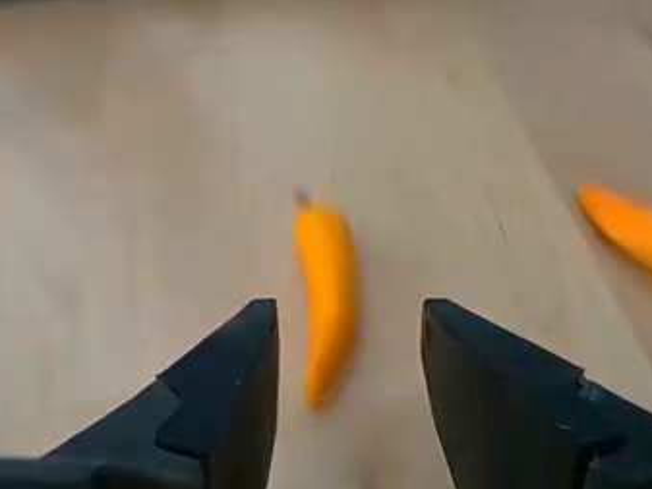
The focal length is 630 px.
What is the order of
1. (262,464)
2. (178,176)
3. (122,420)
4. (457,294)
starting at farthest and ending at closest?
1. (178,176)
2. (457,294)
3. (262,464)
4. (122,420)

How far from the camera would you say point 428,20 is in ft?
0.809

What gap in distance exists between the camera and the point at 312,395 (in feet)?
0.484

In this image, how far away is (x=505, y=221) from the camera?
7.18 inches

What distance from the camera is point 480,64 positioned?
0.228m

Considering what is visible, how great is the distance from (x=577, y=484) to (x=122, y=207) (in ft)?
0.516

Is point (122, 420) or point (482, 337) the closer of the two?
point (122, 420)

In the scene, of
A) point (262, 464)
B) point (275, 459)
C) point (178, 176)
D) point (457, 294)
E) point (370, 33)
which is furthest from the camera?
point (370, 33)

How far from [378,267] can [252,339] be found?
3.51 inches

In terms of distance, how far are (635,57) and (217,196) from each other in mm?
158

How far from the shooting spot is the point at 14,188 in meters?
0.196

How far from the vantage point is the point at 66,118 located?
8.51 inches

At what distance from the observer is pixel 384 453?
14.1 centimetres

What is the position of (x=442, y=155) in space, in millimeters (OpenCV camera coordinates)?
(36, -28, 200)

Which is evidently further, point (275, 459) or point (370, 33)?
point (370, 33)

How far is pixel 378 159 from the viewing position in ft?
0.653

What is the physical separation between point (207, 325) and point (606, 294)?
4.09 inches

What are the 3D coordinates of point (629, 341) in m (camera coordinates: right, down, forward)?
(0.074, 0.024, 0.157)

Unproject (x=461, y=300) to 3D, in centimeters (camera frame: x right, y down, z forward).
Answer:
(3.5, 1.5, 16.6)

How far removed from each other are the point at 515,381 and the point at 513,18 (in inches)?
8.10

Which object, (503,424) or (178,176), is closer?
(503,424)

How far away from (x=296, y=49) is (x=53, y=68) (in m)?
0.095

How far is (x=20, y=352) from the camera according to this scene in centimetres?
15.9
